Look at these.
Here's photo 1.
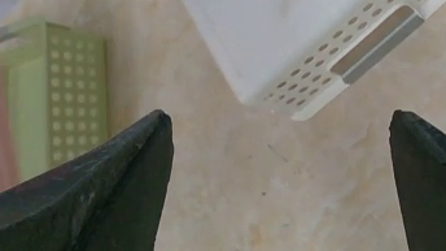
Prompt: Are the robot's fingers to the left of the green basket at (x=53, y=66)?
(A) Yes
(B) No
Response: (B)

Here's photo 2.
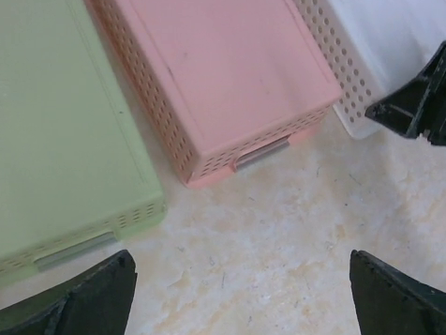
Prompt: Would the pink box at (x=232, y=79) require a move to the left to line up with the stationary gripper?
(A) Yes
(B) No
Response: (B)

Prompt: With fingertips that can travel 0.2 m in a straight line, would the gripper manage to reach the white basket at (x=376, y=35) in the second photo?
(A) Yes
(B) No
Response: (B)

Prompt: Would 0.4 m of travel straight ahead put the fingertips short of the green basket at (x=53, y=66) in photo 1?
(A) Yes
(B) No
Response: (B)

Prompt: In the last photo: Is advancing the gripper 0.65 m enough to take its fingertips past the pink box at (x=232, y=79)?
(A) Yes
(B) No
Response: (A)

